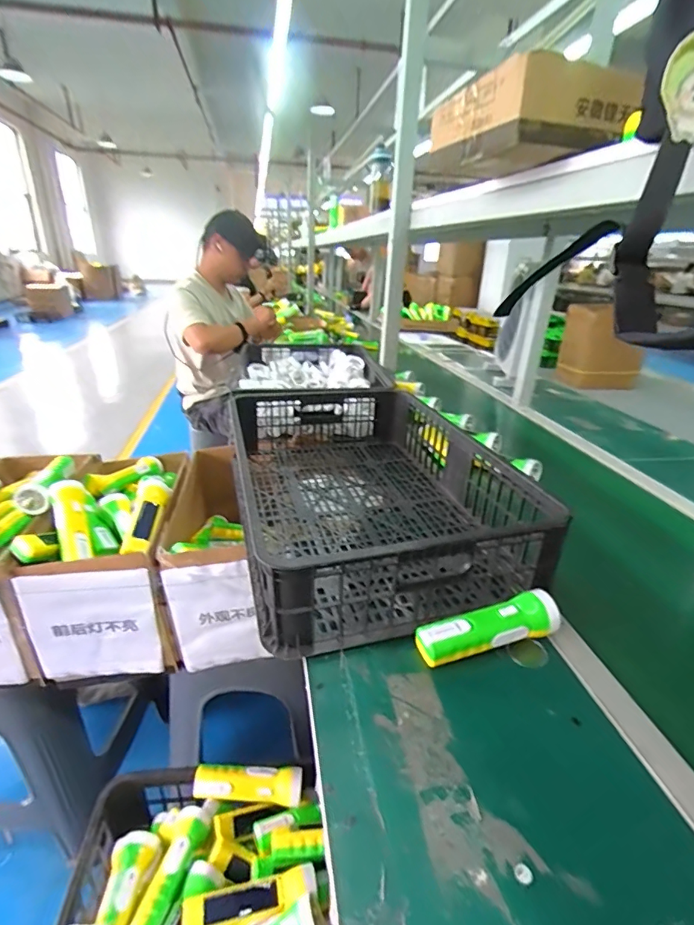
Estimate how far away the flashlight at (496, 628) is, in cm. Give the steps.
Edge pixels: (415, 646), (558, 607)
Real size ≈ 17.6 cm
Size in the image = √((558 - 415)² + (646 - 607)²) = 148 px
Focal length ≈ 460 px
Depth = focal length · real size / size in the image = 460 · 17.6 / 148 = 54.7 cm
